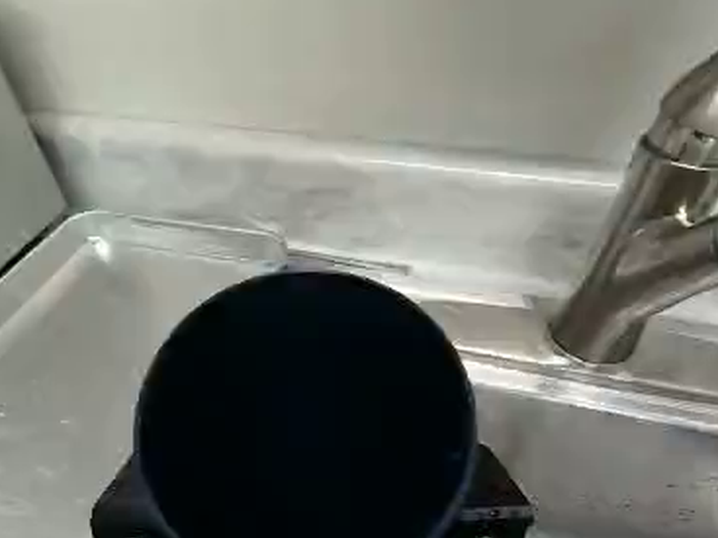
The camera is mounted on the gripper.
Distance of the point at column 274, row 366 relative to the point at column 65, row 165 in cm? Roughly is fine. Leave out the unit.

42

Does the point at column 120, row 525 sit beyond the 20 cm mark from the camera?

No

Along the viewing direction, how far away is the dark cup located at column 308, row 429 in cm? Roughly is fine. Leave out the unit.

16

Could you estimate how far the faucet located at column 640, row 243 is from the camera in cm? Roughly is fine. Leave out the unit.

27

Distance from the dark cup located at column 308, row 429 to the faucet located at column 640, row 243 in cm? Roughly is fine. Leave out the unit.

21

